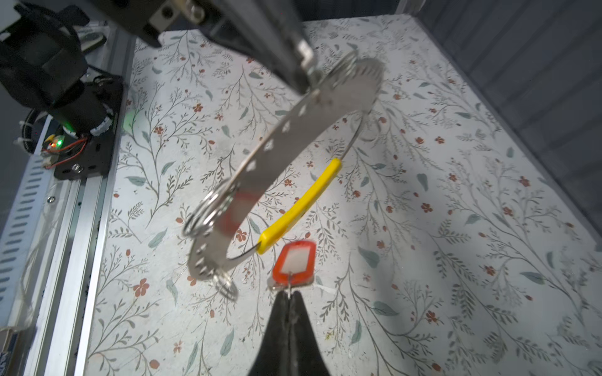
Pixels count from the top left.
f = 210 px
Compared with the spot at [378, 357], the spot at [124, 74] is farther from the lens by 18.1 centimeters.
Depth comparison of the spot at [356, 259] and the spot at [294, 45]: the farther is the spot at [356, 259].
Of the spot at [200, 154] and the spot at [460, 79], the more distant from the viewpoint is the spot at [460, 79].
The z-distance from the camera to the spot at [326, 336] is 25.0 centimeters.
